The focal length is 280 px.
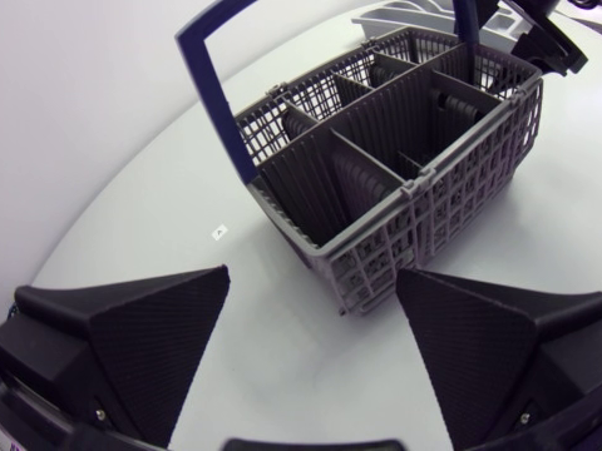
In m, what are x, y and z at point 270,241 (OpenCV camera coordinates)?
(-0.031, 0.016, 0.283)

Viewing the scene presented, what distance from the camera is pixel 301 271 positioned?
0.828ft

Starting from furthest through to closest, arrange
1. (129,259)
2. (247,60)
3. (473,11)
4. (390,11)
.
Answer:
(247,60) > (390,11) > (129,259) > (473,11)

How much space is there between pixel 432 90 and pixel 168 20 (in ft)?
1.772

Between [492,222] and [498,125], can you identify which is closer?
[498,125]

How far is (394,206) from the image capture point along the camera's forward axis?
14.0 centimetres

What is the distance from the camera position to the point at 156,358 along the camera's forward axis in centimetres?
6.0

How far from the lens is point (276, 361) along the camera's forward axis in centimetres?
21.3

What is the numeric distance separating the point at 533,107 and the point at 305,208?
21.4 cm

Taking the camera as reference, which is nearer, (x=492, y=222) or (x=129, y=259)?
(x=492, y=222)

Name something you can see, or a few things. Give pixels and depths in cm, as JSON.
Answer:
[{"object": "basket", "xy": [400, 163], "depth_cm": 24.1}]

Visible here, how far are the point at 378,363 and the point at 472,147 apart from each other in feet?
0.532

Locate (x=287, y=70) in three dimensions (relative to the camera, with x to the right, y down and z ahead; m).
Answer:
(-0.028, -0.303, 0.499)

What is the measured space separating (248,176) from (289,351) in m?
0.141

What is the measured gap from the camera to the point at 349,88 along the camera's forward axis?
9.44 inches

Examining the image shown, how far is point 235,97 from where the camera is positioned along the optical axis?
505 millimetres

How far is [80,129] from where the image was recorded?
42.4 cm

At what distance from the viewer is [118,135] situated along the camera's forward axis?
1.610 feet
